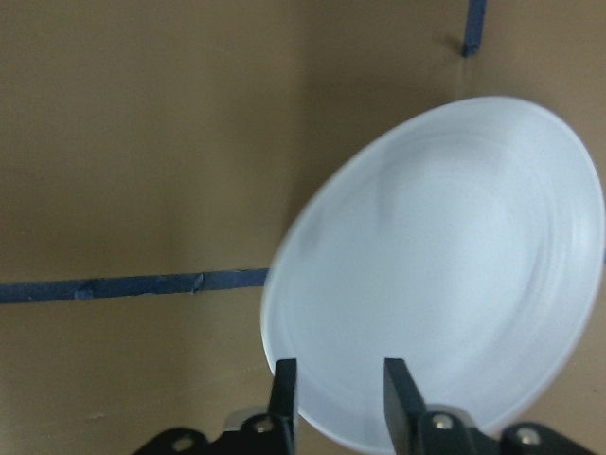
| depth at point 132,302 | 211 millimeters |
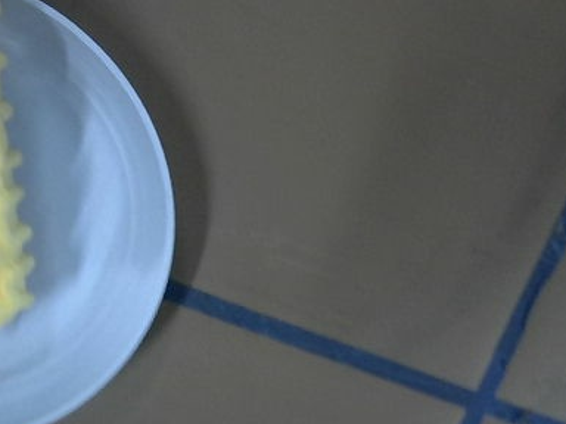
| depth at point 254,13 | 294 millimeters |
